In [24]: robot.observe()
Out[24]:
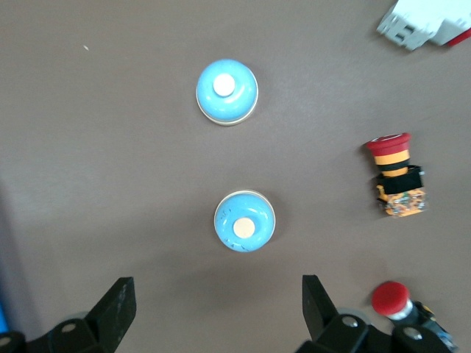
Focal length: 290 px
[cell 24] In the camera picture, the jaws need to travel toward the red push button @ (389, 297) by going down.
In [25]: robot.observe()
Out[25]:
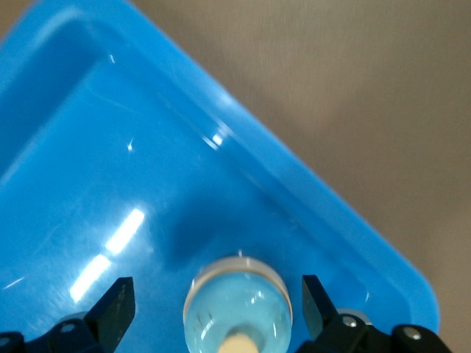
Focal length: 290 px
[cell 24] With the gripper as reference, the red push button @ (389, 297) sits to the right.
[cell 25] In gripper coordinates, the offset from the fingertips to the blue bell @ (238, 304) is 0.5 inches right, 0.1 inches down and 0.7 inches back.
